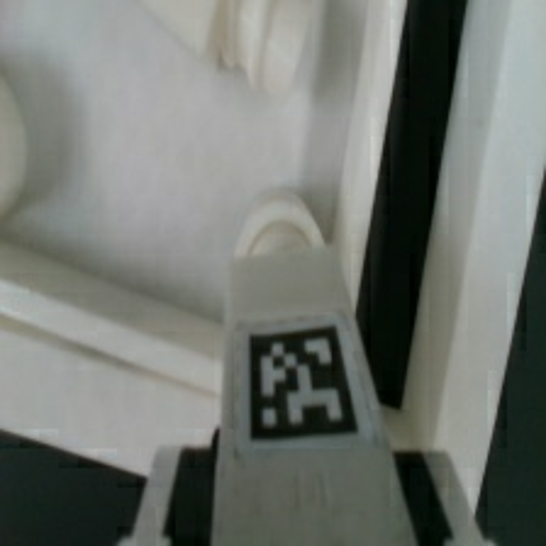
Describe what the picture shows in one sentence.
A pale gripper with a black-and-white square tag on it reaches over a white surface with raised edges, where rounded white pieces are partly visible.
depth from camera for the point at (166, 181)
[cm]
It's 14.4 centimetres away.
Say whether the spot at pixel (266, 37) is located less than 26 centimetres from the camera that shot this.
Yes
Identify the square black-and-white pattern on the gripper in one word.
marker
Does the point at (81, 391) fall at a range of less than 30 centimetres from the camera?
Yes
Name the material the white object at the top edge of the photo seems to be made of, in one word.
plastic
